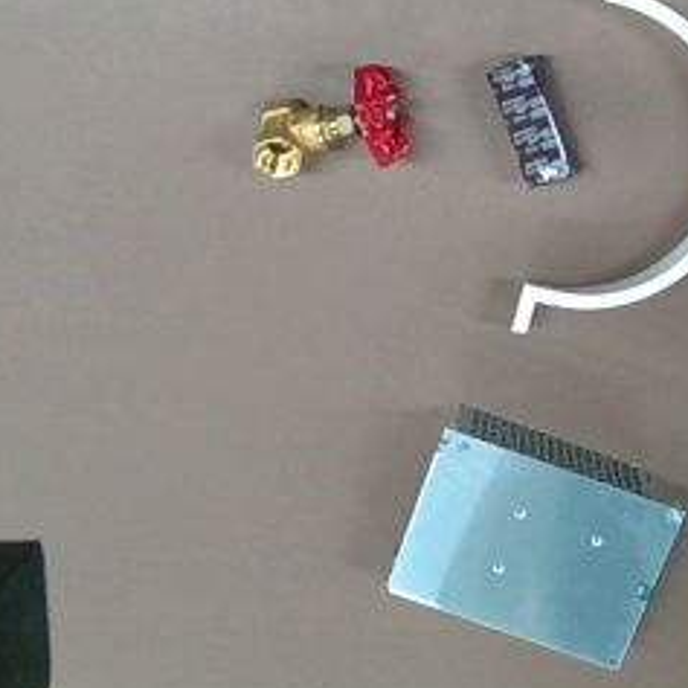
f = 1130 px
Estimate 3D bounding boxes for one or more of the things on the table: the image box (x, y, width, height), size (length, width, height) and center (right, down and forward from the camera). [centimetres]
- brass valve: [253, 99, 104, 81]; [4.9, 3.6, 3.5]; [-1.8, -10.4, 56.4] cm

